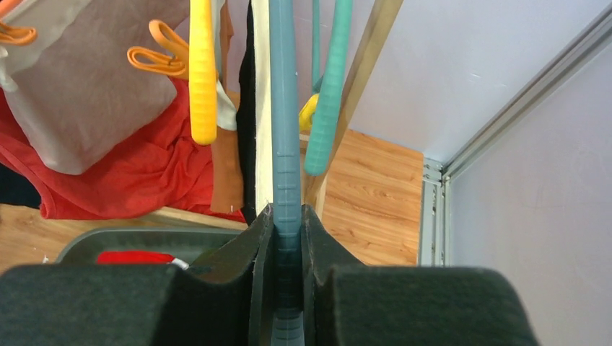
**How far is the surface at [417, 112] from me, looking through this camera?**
The depth of the surface at [417, 112] is 67.7 cm.

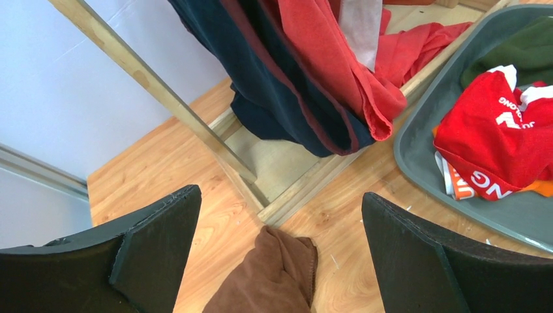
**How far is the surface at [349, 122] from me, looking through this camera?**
The depth of the surface at [349, 122] is 30.4 cm.

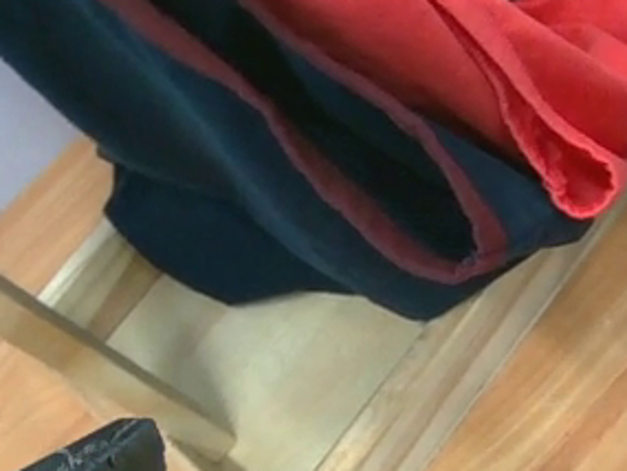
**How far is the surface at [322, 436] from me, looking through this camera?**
The depth of the surface at [322, 436] is 47.5 cm.

